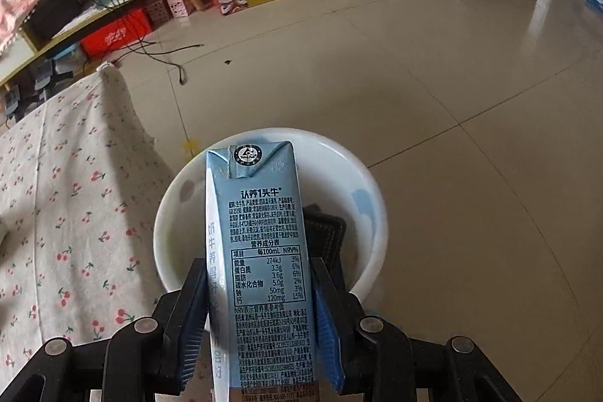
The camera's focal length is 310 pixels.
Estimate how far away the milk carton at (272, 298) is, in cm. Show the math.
Real size ≈ 3.2 cm
Edge pixels: (209, 303), (312, 296)
Apparent size = √((312 - 209)² + (303 - 296)²) = 103 px
Distance = focal length · real size / apparent size = 310 · 3.2 / 103 = 9.6 cm
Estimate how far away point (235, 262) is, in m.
0.094
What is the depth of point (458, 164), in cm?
56.0
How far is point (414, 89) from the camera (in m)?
0.683
